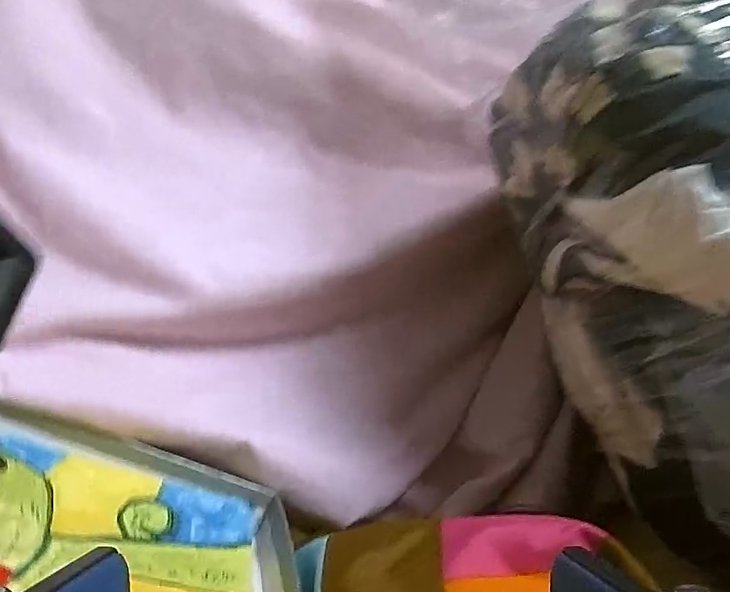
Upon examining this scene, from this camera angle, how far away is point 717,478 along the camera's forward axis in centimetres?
28.9

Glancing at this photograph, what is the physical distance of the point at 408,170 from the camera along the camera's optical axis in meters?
0.506

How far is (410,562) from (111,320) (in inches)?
9.60

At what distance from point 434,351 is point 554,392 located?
0.102m

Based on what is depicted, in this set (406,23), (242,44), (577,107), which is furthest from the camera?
(406,23)

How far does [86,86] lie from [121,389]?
22.2cm

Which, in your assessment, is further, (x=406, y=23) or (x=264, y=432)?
(x=406, y=23)

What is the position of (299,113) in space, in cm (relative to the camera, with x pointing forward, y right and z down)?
(48.1, -4.8, -13.9)

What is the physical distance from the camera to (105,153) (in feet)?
1.397

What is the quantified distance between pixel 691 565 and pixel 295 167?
388 millimetres

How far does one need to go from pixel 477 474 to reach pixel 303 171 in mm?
261

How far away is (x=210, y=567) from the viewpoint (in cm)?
35.3

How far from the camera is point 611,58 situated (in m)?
0.295

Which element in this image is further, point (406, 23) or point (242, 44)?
point (406, 23)

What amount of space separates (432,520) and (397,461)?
0.415ft

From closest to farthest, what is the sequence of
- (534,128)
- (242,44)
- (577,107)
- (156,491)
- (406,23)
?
(577,107) → (534,128) → (156,491) → (242,44) → (406,23)

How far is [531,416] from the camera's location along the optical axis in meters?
0.486

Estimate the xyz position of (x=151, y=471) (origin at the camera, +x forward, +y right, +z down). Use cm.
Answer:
(40.0, -14.0, 11.3)

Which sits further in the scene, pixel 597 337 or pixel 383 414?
pixel 383 414

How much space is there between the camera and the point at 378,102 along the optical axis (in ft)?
1.621

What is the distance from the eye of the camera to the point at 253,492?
41.2cm

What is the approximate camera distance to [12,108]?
1.322ft

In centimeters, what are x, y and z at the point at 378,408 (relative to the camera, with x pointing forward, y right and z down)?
(47.7, 1.0, 8.3)
